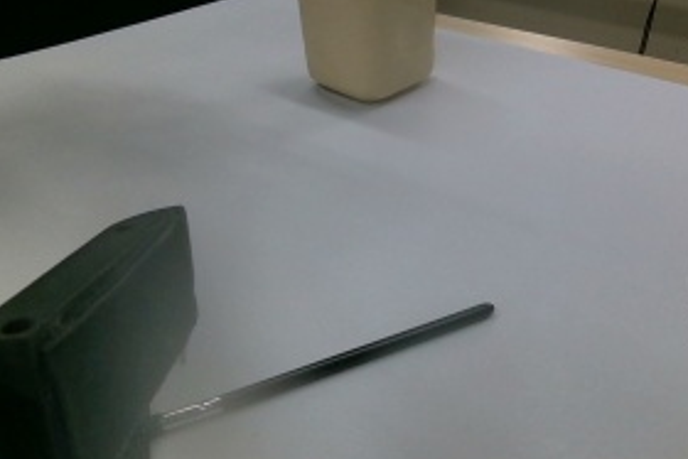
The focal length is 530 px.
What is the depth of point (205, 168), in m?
0.332
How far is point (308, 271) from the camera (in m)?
0.254
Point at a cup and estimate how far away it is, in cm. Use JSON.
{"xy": [364, 13], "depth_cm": 35.6}
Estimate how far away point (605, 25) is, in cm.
144.7
